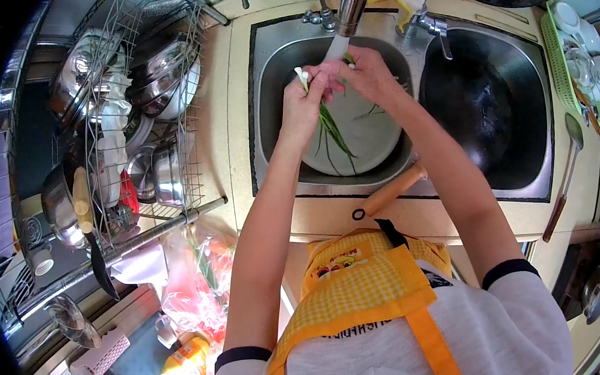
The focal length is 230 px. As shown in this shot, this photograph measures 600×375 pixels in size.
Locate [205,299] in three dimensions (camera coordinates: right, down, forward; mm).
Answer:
(-250, 278, 499)

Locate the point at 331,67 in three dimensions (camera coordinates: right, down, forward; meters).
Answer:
(0.038, -0.163, 0.276)

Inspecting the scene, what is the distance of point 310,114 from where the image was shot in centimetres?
29.1

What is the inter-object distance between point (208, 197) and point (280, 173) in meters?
0.327

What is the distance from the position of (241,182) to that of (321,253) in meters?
0.251

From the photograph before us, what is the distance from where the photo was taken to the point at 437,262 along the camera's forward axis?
0.330 m

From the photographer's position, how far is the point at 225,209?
548 millimetres

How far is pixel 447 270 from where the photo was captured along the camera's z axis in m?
0.338

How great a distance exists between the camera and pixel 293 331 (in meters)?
0.189

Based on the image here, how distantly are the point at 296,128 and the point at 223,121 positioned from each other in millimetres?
293

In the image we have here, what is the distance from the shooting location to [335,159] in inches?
21.02

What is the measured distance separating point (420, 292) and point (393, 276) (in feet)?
0.115

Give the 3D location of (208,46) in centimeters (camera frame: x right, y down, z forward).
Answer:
(-25.4, -37.9, 49.2)

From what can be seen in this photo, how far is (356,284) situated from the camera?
215 mm

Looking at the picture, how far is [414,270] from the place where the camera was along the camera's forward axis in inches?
7.56

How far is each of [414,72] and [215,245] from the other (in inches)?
23.76

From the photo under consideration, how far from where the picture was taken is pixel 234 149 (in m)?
0.517
